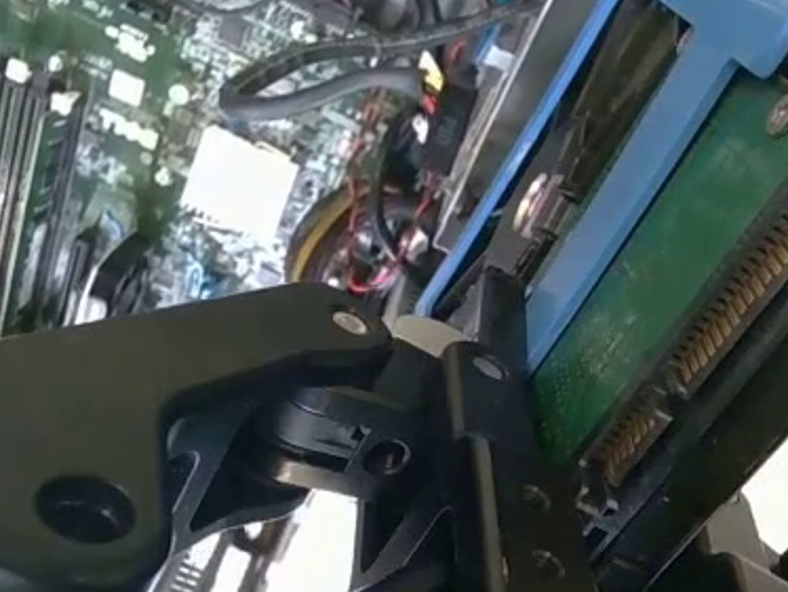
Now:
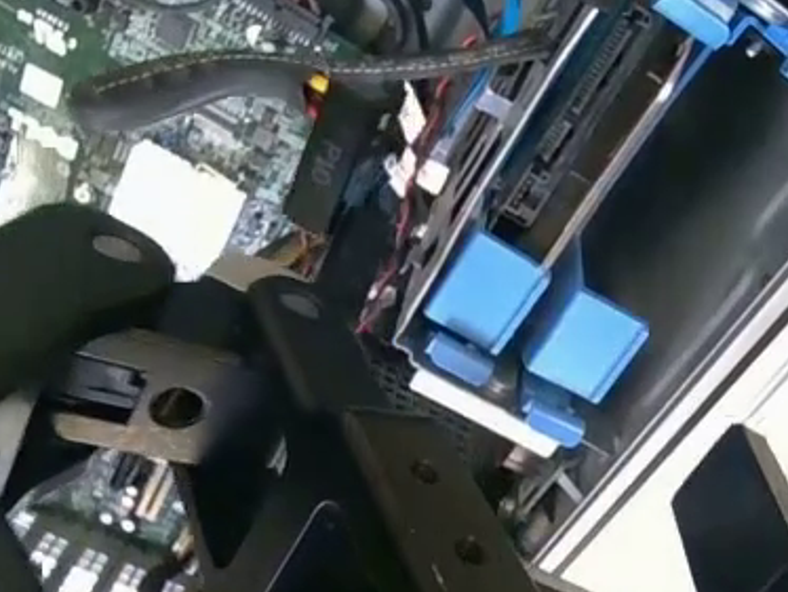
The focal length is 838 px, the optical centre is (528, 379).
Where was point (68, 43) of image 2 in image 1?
[148, 50]
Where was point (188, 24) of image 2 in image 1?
[244, 25]
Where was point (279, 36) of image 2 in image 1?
[318, 29]
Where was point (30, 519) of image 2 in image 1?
hidden
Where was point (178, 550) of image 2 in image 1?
hidden
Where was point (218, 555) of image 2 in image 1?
on the gripper
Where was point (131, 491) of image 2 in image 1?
hidden
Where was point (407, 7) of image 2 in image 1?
out of view
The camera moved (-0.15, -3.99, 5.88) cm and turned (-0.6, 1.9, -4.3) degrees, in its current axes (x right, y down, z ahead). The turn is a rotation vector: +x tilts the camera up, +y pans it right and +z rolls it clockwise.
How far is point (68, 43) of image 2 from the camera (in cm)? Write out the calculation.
Match in image 1: (148, 50)
Lens distortion: small
Without the rotation = (148, 50) rotated by (0.6, -1.9, 4.3) degrees = (139, 5)
Parallax in x = 139 - 68 = 71 px
Pixels from centre = 139 - 528 = -389 px
Depth = (focal length * move right - pixels from centre * move ahead) / parallax = (838 * (-0.15) - (-389) * 5.88) / 71 = (-125.7 - (-2287.32)) / 71 = 2161.62 / 71 = 30.4 cm
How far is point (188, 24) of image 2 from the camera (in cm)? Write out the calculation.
Match in image 1: (244, 25)
Lens distortion: small
Without the rotation = (244, 25) rotated by (0.6, -1.9, 4.3) degrees = (240, -11)
Parallax in x = 240 - 188 = 52 px
Pixels from centre = 240 - 528 = -288 px
Depth = (focal length * move right - pixels from centre * move ahead) / parallax = (838 * (-0.15) - (-288) * 5.88) / 52 = (-125.7 - (-1693.44)) / 52 = 1567.74 / 52 = 30.1 cm
